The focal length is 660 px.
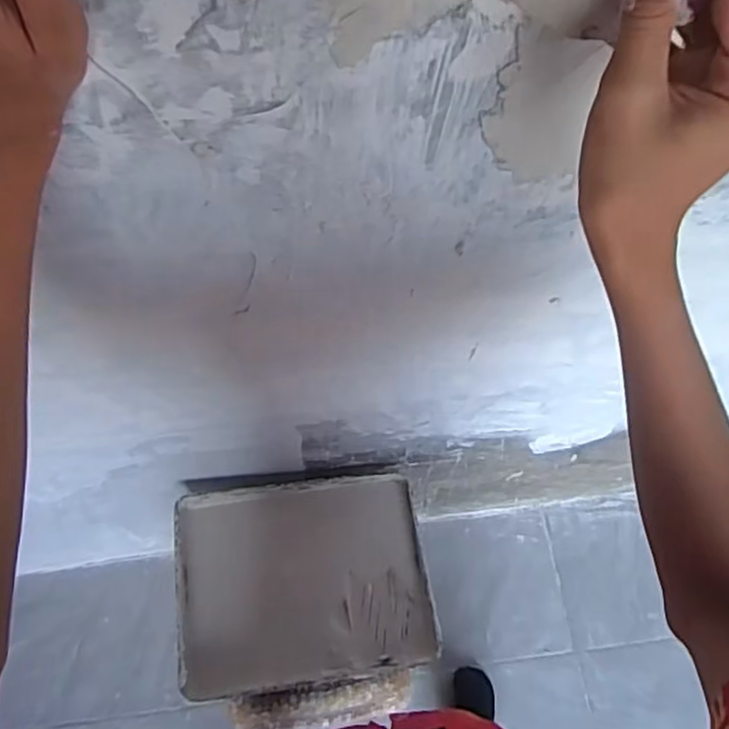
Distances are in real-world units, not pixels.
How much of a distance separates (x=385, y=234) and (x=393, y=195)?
0.134ft

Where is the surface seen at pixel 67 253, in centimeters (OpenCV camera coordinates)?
(-20.4, -7.6, 45.3)

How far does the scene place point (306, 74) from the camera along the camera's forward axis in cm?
33.8

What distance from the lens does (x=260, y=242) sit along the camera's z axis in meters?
0.464

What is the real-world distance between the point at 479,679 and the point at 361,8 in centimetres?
131.0

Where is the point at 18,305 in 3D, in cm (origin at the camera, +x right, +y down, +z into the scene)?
(-16.3, -2.8, 31.1)

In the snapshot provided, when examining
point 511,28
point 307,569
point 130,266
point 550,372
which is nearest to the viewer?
point 511,28

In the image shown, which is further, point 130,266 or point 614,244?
point 130,266

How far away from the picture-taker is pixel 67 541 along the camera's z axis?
136.0 cm

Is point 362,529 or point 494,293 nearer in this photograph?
point 494,293

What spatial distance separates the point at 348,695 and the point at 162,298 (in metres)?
0.683

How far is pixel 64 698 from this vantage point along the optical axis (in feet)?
4.242

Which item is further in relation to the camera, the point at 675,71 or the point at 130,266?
the point at 130,266

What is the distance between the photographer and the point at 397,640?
0.923 metres

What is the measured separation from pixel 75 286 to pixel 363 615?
0.657 meters

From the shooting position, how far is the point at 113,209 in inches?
16.35

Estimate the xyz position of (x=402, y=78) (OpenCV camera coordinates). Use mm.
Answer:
(20, -150, 345)

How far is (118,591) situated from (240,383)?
36.36 inches

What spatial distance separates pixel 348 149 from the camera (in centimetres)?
38.8

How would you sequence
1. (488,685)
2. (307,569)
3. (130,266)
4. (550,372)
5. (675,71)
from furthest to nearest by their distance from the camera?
(488,685) > (307,569) > (550,372) > (130,266) > (675,71)

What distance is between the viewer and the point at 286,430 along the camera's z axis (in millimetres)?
834

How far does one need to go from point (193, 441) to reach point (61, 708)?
839 millimetres

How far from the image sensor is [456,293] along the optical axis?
0.563 meters
